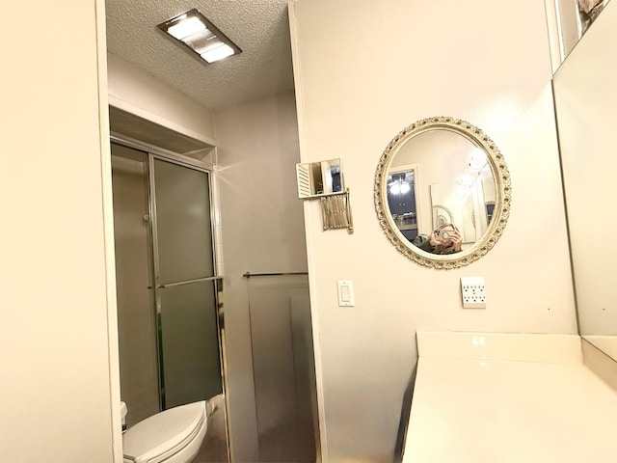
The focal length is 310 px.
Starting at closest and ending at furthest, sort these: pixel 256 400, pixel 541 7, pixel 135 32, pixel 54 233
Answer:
pixel 54 233 → pixel 541 7 → pixel 135 32 → pixel 256 400

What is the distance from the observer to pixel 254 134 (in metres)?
2.32

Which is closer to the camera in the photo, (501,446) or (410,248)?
(501,446)

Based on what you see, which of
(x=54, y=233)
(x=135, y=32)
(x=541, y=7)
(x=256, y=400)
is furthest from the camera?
(x=256, y=400)

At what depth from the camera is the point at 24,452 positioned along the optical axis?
1.96 ft

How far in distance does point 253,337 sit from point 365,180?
1.54 m

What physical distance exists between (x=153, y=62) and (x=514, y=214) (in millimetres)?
1944

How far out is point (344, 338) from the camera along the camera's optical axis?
1.38 m

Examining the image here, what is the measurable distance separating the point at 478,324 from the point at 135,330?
1.92 m

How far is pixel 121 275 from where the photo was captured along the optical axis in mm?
1939

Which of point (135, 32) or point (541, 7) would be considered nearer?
point (541, 7)

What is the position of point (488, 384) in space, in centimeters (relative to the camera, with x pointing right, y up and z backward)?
(57, -49, -99)

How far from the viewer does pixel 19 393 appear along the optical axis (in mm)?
600

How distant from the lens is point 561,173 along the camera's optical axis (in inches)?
44.0

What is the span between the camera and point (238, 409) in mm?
2295

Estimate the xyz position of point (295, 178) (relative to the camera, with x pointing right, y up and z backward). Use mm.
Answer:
(-91, 366, -2166)

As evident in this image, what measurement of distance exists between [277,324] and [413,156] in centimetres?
151

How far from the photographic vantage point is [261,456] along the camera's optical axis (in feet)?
7.39

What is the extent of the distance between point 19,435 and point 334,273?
3.50 feet

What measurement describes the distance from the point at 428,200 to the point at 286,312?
1341mm

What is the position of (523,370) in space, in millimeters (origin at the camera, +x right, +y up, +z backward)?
(735, -475, -1062)

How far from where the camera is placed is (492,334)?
1176 mm
